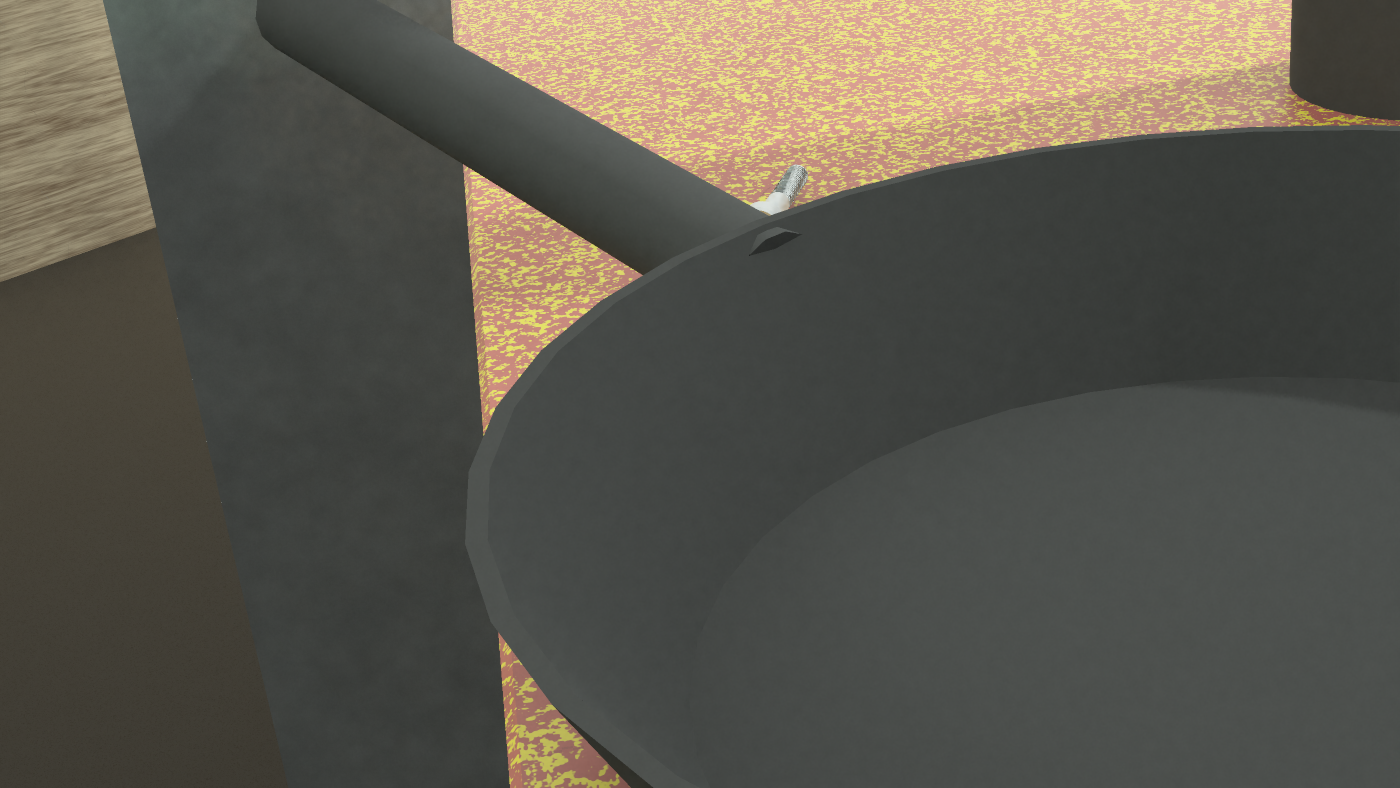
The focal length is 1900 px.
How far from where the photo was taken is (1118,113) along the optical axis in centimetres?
53.1

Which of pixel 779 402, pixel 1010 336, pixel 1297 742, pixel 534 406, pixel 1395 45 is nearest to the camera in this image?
pixel 1297 742

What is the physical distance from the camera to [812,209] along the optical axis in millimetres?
354

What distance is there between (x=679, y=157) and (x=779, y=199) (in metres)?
0.072

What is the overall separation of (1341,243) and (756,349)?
11.6 centimetres

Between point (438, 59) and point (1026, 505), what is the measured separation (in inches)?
6.59

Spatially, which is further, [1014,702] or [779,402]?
[779,402]

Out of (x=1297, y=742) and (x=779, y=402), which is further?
(x=779, y=402)

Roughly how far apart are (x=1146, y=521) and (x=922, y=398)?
5.4 cm

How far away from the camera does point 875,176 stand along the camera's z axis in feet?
1.653

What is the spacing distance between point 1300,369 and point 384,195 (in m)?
1.051

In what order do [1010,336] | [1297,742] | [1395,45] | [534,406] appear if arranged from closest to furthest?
[1297,742] < [534,406] < [1010,336] < [1395,45]

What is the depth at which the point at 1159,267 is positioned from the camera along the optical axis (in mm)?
367

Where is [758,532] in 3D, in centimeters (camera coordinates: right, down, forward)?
(1.0, 2.4, 32.6)

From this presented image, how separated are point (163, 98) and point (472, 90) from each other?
963 millimetres

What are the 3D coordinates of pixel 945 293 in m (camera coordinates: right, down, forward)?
(0.047, -0.019, 0.361)

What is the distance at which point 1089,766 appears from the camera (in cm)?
26.0

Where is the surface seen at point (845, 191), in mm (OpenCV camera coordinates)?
(28, -38, 360)

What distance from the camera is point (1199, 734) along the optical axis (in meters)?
0.264

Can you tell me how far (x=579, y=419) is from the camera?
0.986 ft

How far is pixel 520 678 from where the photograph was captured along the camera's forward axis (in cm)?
30.2

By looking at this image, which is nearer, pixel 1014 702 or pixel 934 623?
pixel 1014 702

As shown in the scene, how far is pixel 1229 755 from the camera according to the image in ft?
0.850
